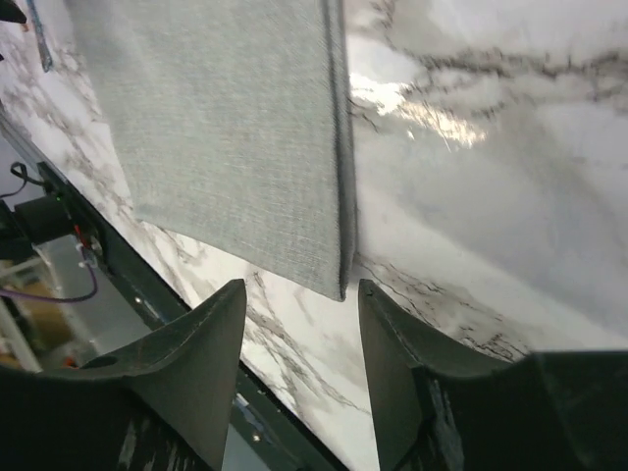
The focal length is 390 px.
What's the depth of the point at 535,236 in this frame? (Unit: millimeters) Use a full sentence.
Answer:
The depth of the point at 535,236 is 141 millimeters.
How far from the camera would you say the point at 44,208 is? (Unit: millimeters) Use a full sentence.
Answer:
The z-distance from the camera to the point at 44,208 is 529 millimeters.
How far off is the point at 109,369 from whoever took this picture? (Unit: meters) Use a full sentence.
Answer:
The point at 109,369 sits 0.067 meters from the camera.
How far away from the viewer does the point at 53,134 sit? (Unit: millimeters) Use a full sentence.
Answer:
The point at 53,134 sits 498 millimeters from the camera.
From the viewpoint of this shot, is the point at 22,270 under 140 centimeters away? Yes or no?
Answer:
No
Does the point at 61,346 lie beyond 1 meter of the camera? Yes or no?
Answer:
Yes
